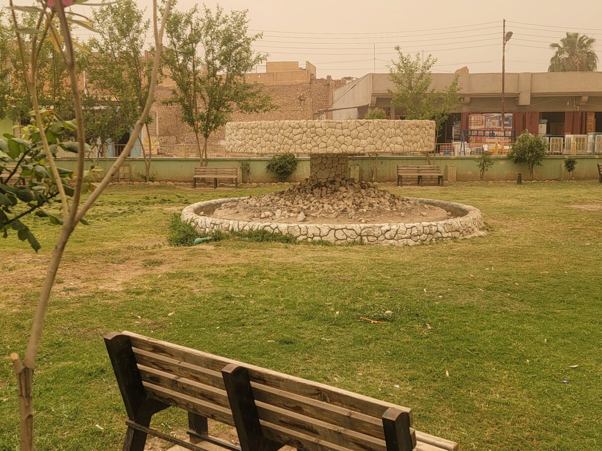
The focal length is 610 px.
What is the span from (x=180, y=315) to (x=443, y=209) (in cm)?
895

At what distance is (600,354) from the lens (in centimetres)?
529

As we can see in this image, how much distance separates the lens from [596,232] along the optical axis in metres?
11.6

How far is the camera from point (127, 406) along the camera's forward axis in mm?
3292

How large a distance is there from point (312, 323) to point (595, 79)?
110ft

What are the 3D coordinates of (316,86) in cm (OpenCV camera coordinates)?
(123, -1128, 4902)

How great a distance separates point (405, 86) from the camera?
28558 millimetres

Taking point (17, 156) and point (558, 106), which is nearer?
point (17, 156)

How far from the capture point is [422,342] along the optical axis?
5.54 meters

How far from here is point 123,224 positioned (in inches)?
491

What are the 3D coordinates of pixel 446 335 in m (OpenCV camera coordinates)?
(1.32, 0.99, 5.72)

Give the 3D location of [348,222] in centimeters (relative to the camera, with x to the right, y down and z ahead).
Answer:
(85, -7, 1119)

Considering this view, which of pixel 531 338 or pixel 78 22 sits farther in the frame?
pixel 531 338

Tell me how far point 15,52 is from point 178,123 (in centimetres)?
2518

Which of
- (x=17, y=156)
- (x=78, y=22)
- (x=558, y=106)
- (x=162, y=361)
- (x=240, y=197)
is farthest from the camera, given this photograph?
(x=558, y=106)

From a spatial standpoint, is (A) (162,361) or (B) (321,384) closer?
(B) (321,384)

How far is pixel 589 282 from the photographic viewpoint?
7741 mm

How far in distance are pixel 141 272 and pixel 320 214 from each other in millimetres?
4358

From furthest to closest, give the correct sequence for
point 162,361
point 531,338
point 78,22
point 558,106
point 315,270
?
point 558,106 > point 315,270 > point 531,338 > point 162,361 > point 78,22

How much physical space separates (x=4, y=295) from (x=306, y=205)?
20.4ft

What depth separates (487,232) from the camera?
37.9ft

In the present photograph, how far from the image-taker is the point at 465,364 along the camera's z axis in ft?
16.5

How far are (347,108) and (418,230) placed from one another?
30916 millimetres
